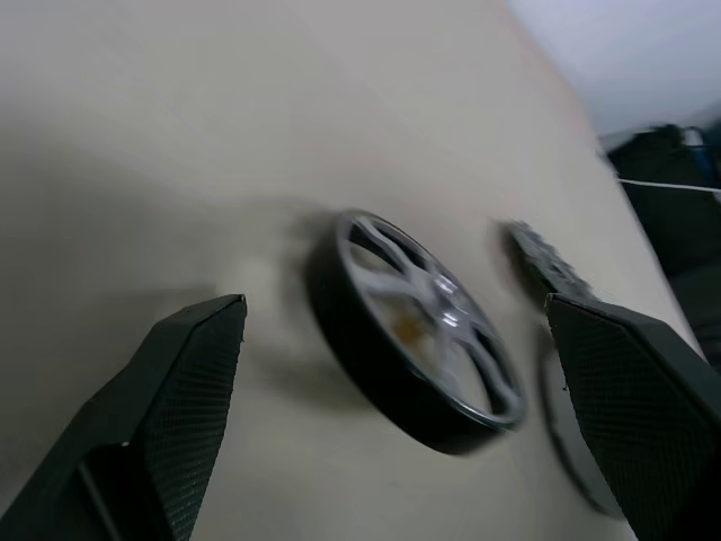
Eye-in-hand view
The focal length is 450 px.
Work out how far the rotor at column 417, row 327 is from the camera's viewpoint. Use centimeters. 12.7 centimeters
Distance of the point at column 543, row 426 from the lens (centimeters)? 21.0 centimeters
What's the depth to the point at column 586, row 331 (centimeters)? 8.5 centimeters
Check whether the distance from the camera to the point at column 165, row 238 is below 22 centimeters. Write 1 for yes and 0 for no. 1
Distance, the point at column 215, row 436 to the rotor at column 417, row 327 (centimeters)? 6.4 centimeters
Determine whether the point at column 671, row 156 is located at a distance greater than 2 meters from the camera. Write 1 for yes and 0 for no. 0
